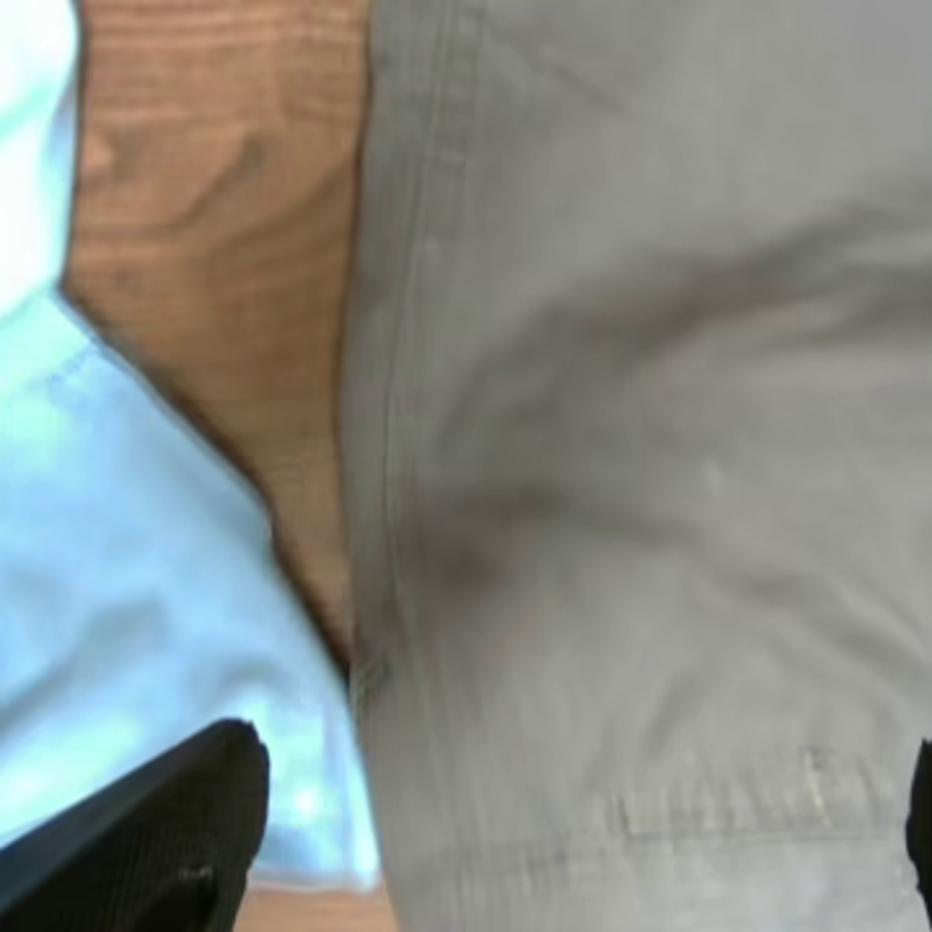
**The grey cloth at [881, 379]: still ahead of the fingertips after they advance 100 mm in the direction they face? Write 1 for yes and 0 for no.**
1

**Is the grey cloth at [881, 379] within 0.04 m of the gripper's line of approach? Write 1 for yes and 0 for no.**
0

